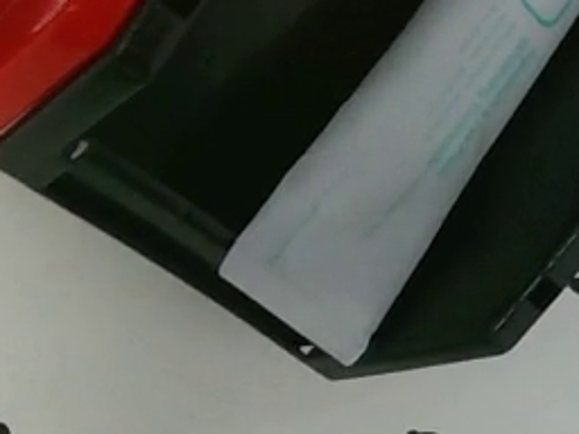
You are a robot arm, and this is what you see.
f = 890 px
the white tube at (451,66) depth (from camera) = 231 mm
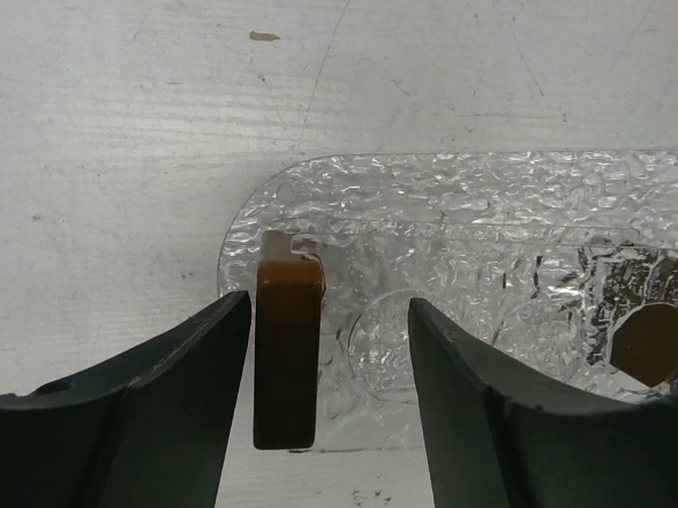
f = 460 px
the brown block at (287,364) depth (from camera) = 126 mm
